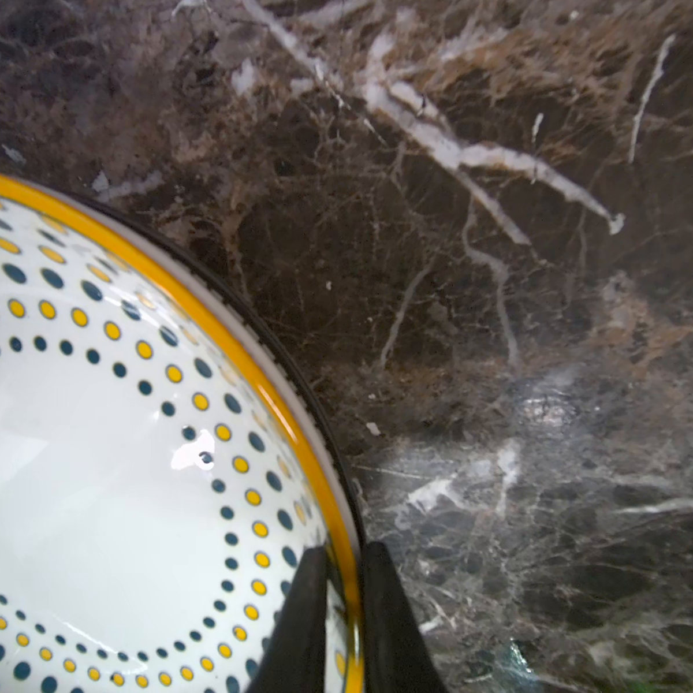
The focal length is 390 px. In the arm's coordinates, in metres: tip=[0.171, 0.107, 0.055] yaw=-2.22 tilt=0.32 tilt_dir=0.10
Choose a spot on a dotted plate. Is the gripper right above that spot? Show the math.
Dotted plate: at (56, 509)
Spot straight below the gripper: (342, 564)
Gap right in the picture ≈ -0.112 m
Gap up in the picture ≈ -0.018 m, after correcting for the viewing angle (in raw pixels, the point is above the landing spot)
Picture right, in the arm's axes = (cos(yaw), sin(yaw)) = (cos(-2.22), sin(-2.22)) = (-0.605, -0.797)
Picture up, in the arm's axes = (-sin(yaw), cos(yaw)) = (0.797, -0.605)
Move = gap right × picture right + gap up × picture up = -0.112 × (-0.605, -0.797) + (-0.018) × (0.797, -0.605) = (0.053, 0.100) m
Target = tip + move = (0.171, 0.107) + (0.053, 0.100) = (0.224, 0.207) m
Distance to move = √(0.053² + 0.100²) = 0.113 m
Lined up (within 0.02 m)? 0.113 ≥ 0.02, so no
